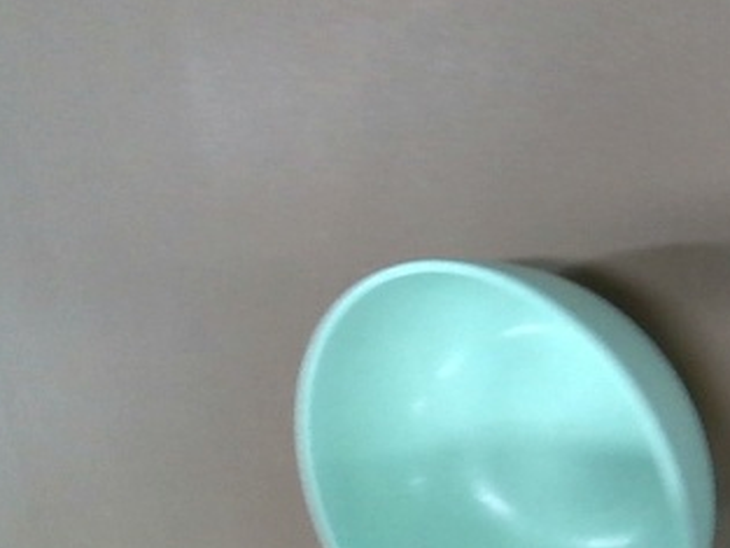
lens-to-point at column 542, row 318 distance	276 millimeters
the point at column 591, row 409 depth estimate	271 millimeters
the point at column 588, row 283 camera distance	267 millimeters
the point at column 588, row 283 / the point at column 255, row 68 distance	159 millimeters
the point at column 255, row 68 z distance from camera	352 millimeters
camera range to the point at column 392, row 264	324 millimeters
depth reading for the point at column 693, row 402	250 millimeters
distance between the point at column 418, row 280 and the point at column 693, row 402	87 millimeters
